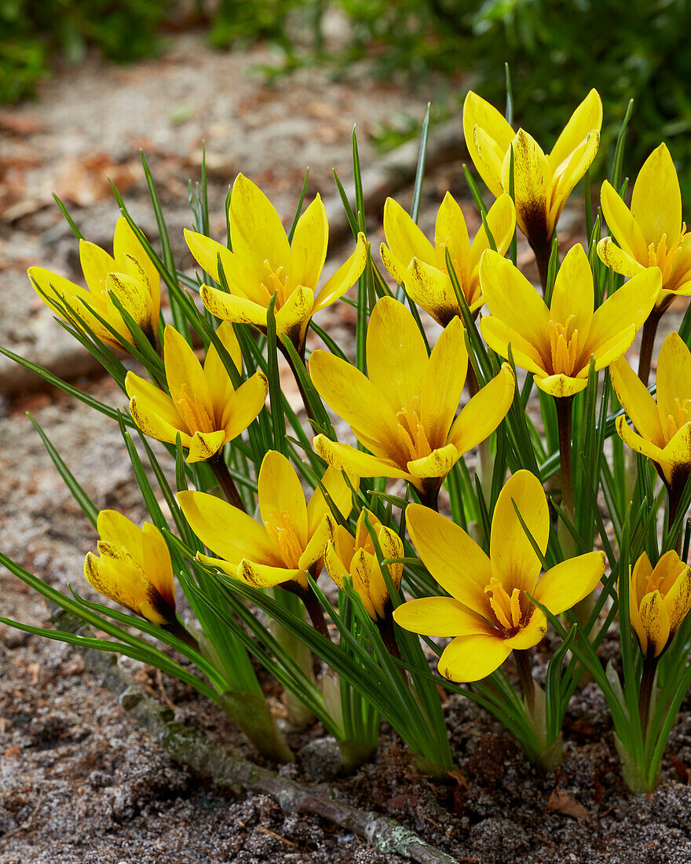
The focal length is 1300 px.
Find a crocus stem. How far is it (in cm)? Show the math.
Location: (566, 452)
Opposite edges: (563, 396), (572, 521)
Size in pixels = sqrt((572 - 563)^2 + (521 - 396)^2) = 125 px
Real size: about 3.6 cm
Depth = focal length * real size / size in pixels = 1300 * 3.6 / 125 = 37.4 cm
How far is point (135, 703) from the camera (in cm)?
44.6
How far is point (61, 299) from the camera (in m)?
0.374
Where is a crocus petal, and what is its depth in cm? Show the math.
Location: (444, 383)
Opposite edges: (432, 446), (456, 318)
Size in pixels = sqrt((456 - 432)^2 + (446 - 318)^2) = 130 px
Real size: about 3.5 cm
Depth = focal length * real size / size in pixels = 1300 * 3.5 / 130 = 35.0 cm
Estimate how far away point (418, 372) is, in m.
0.355
